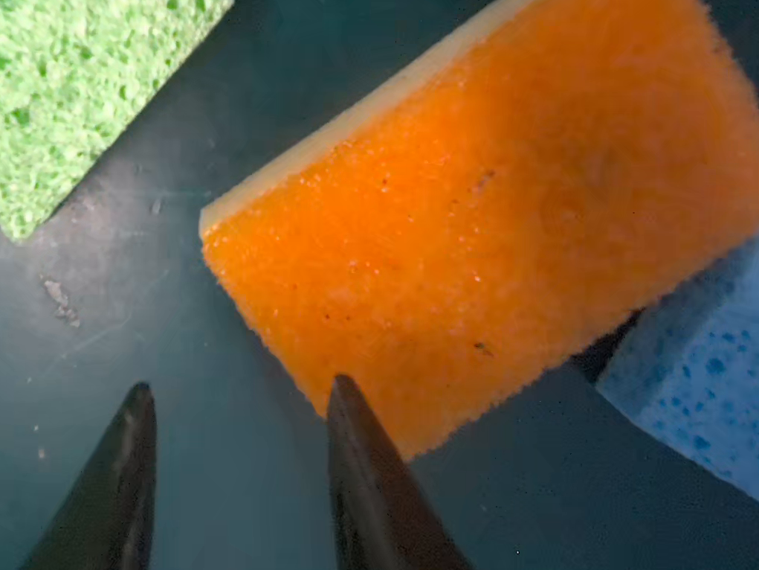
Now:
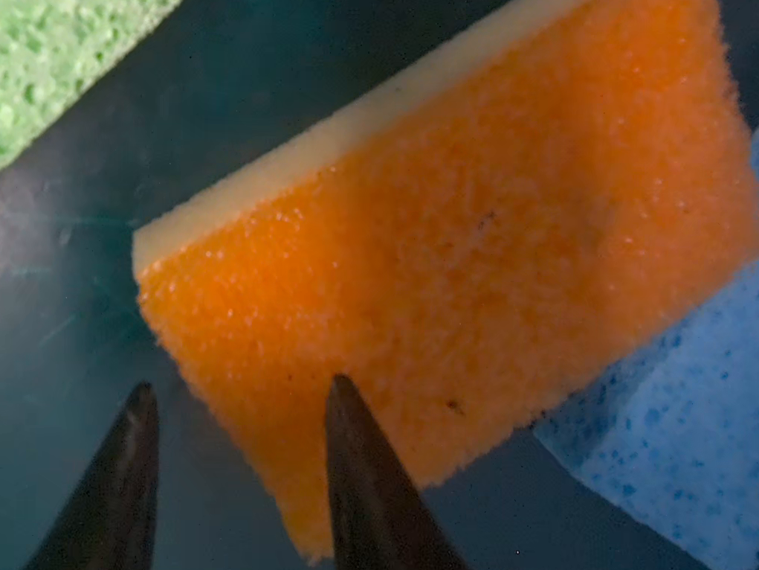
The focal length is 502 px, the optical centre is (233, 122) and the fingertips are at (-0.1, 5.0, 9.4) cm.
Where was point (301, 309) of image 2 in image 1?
[330, 257]
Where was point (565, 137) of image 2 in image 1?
[551, 102]
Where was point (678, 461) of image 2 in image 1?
[757, 417]
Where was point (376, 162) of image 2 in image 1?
[379, 135]
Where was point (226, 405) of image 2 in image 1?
[276, 337]
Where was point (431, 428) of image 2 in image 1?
[462, 366]
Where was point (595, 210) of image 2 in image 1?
[594, 166]
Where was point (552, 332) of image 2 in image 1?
[569, 279]
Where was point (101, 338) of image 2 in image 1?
[191, 286]
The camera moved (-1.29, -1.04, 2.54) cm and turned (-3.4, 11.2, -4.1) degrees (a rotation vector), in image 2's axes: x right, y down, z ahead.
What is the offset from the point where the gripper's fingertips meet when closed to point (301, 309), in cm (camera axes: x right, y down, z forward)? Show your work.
Same point in image 1: (330, 257)
Lens distortion: small
Without the rotation = (330, 257) rotated by (3.4, -11.2, 4.1) degrees = (222, 226)
Shift in y = 226 - 309 = -83 px
Pixels from centre = 226 - 122 = 104 px
Depth = (focal length * move down - pixels from centre * move ahead) / shift = (502 * (-1.04) - 104 * 2.54) / (-83) = (-522.08 - 264.16) / (-83) = -786.24 / (-83) = 9.5 cm
Right of the camera: about 1.3 cm
Down from the camera: about 3.3 cm
From the fingertips = (right, down, depth) - fingertips = (1.3, 3.3, 9.5) - (-0.1, 5.0, 9.4) = (1.4, -1.7, 0.1) cm
Would closing now pinch that exact spot? maybe
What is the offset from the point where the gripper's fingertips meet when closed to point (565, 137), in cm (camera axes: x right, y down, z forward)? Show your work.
Same point in image 1: (551, 102)
Lens distortion: small
Without the rotation = (551, 102) rotated by (3.4, -11.2, 4.1) degrees = (429, 93)
Shift in x = 429 - 565 = -136 px
Pixels from centre = 429 - 233 = 196 px
Depth = (focal length * move right - pixels from centre * move ahead) / shift = (502 * (-1.29) - 196 * 2.54) / (-136) = (-647.58 - 497.84) / (-136) = -1145.42 / (-136) = 8.4 cm
Right of the camera = (x - centre x) * depth / focal length = (565 - 233) * 8.4 / 502 = 5.6 cm
Down from the camera = (y - centre y) * depth / focal length = (137 - 122) * 8.4 / 502 = 0.3 cm
From the fingertips = (right, down, depth) - fingertips = (5.6, 0.3, 8.4) - (-0.1, 5.0, 9.4) = (5.7, -4.7, -1.0) cm
Would closing now pinch that exact spot? no
